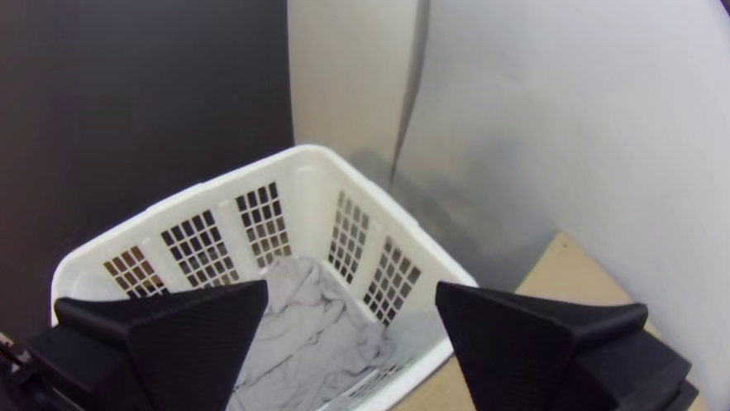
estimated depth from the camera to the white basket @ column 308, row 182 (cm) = 52.3
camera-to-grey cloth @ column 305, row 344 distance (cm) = 47.4
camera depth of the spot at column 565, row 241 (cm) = 39.8
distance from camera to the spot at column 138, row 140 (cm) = 66.9
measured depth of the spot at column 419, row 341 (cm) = 40.9
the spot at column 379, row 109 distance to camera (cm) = 68.2
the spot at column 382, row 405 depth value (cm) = 22.3
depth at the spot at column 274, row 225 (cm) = 54.5
